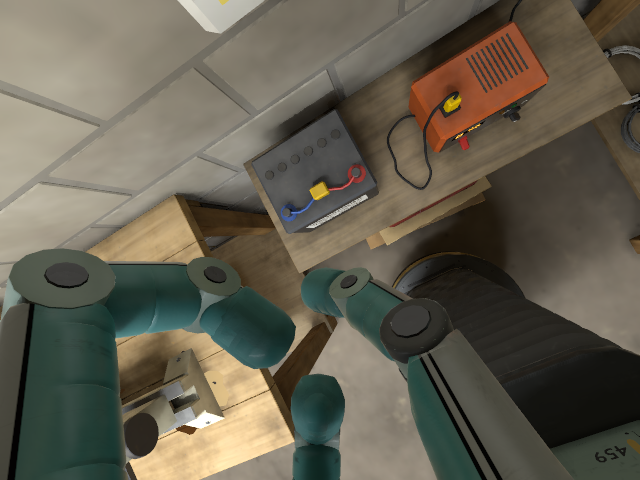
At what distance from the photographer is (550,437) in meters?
0.412

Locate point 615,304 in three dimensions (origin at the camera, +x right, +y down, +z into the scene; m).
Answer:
(1.280, 0.279, 1.378)

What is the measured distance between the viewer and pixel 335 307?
4.49 inches

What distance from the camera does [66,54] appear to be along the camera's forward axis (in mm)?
364

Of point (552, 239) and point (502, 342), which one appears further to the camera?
point (552, 239)

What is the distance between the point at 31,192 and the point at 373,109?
2.376 ft

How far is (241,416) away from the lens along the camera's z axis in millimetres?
812

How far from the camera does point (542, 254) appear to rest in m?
1.433

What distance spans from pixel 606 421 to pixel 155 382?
3.104 feet

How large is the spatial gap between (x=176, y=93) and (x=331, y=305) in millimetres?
526

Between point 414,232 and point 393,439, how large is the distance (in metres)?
1.048

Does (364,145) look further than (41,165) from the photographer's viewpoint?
Yes

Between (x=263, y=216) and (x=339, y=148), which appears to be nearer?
(x=339, y=148)

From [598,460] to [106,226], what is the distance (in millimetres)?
1039

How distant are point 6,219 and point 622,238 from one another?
2.035 metres

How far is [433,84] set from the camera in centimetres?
64.1

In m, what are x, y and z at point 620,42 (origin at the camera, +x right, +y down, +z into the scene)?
(1.121, -0.737, 1.187)

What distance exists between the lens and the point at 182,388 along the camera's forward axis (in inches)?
29.48

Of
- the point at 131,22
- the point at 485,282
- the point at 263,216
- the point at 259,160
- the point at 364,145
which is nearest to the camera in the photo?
the point at 131,22

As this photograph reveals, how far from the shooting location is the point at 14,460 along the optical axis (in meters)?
0.042

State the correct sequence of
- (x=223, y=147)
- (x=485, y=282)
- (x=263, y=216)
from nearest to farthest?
(x=223, y=147) < (x=485, y=282) < (x=263, y=216)

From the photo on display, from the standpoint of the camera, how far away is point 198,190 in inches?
35.48

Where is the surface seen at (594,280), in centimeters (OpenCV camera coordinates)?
(120.1, 17.7, 139.2)
